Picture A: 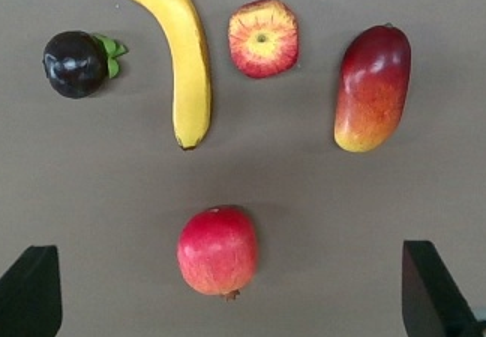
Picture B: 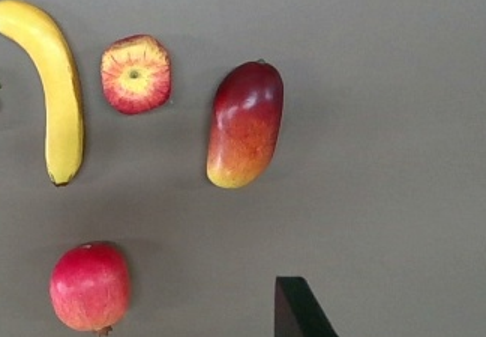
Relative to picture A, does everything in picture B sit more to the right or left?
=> left
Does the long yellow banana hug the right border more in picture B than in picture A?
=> no
